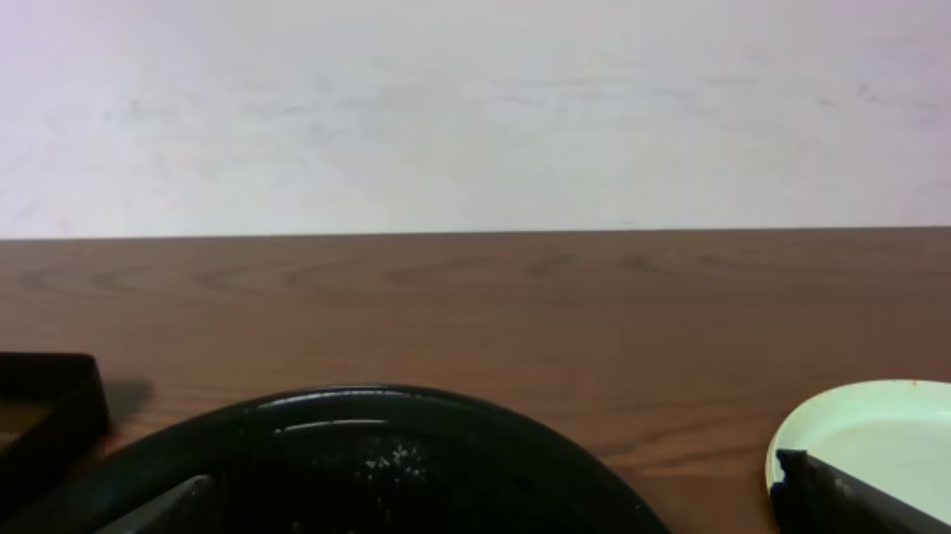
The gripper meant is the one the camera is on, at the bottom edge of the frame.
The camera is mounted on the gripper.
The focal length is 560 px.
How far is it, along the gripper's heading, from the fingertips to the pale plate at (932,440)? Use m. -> 0.185 meters
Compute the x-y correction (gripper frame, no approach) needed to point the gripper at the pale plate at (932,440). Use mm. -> right 252 millimeters, then down 127 millimeters
